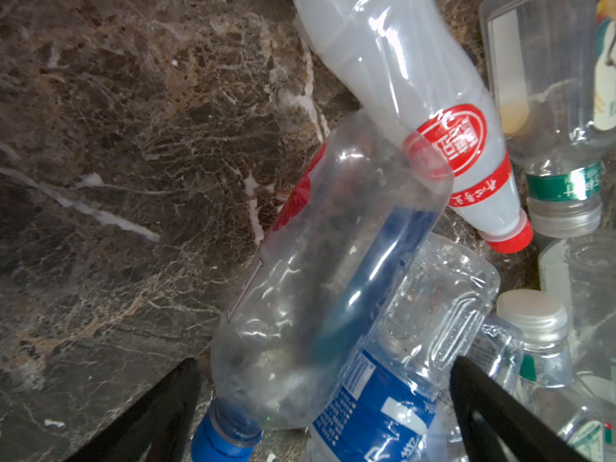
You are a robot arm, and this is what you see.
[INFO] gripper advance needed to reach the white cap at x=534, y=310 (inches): 2.9
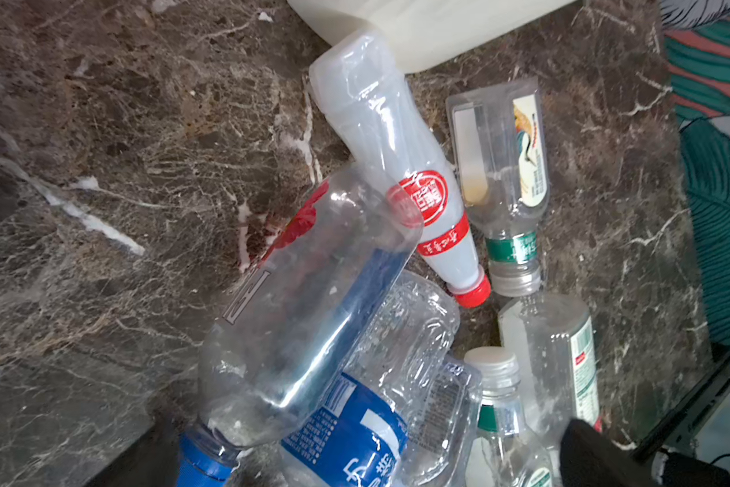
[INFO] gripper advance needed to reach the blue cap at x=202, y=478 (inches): 1.8
